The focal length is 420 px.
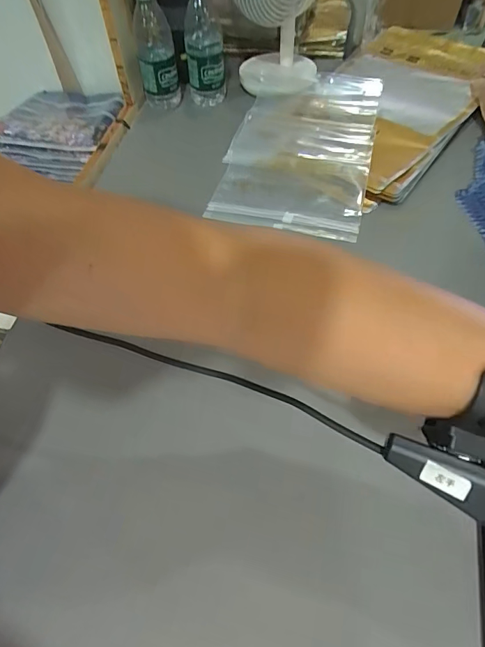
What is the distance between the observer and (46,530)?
33.5 centimetres

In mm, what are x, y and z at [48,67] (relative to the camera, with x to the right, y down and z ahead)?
(-348, -459, 739)

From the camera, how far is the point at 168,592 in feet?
1.000

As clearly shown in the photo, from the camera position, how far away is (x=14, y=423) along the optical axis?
0.389 meters

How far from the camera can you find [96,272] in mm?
191

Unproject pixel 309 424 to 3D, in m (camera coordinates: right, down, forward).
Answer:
(0.057, 0.087, 0.360)

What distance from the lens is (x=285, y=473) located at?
1.145ft

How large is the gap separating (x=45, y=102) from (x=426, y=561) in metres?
0.857

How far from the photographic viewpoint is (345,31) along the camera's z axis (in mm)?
774

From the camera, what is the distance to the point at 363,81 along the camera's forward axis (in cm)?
65.1

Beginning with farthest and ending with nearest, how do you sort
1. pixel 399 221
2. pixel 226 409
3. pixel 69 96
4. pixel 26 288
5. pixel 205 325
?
pixel 69 96 → pixel 399 221 → pixel 226 409 → pixel 205 325 → pixel 26 288

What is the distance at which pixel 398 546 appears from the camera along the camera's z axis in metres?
0.320

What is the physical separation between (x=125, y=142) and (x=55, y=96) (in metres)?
0.189

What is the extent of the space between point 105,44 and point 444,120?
1.791ft

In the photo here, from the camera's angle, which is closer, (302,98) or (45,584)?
(45,584)

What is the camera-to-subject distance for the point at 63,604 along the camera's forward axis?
300 millimetres

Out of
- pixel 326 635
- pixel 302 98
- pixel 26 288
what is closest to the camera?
pixel 26 288

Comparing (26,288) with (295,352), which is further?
(295,352)

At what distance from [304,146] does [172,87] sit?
24.9 cm

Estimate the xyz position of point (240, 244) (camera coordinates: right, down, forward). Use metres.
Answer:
(-0.001, -0.041, 0.216)

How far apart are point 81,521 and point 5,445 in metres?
0.107

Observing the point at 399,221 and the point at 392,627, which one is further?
the point at 399,221

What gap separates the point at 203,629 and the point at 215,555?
0.045m
